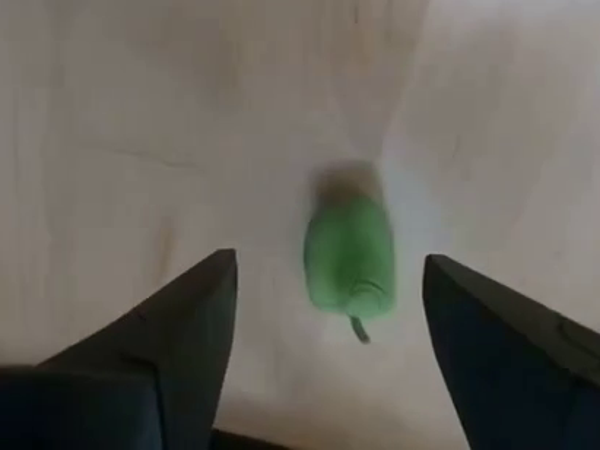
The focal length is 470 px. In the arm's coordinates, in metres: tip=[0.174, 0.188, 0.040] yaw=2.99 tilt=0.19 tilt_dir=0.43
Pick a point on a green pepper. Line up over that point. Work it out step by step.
Green pepper: at (349, 259)
Where the gripper would land: (346, 194)
Gap right in the image ≈ 0.002 m
Gap up in the image ≈ -0.012 m
Image right, in the arm's axes = (cos(yaw), sin(yaw)) = (cos(2.99), sin(2.99)) = (-0.989, 0.151)
Image up, in the arm's axes = (-sin(yaw), cos(yaw)) = (-0.151, -0.989)
Move = gap right · image right + gap up · image up = 0.002 · (-0.989, 0.151) + (-0.012) · (-0.151, -0.989) = (0.000, 0.012) m
New position = tip + move = (0.174, 0.188) + (0.000, 0.012) = (0.174, 0.200) m
Length of the move = √(0.000² + 0.012²) = 0.012 m
Lined up before moving (within 0.02 m)? 0.012 < 0.02, so yes
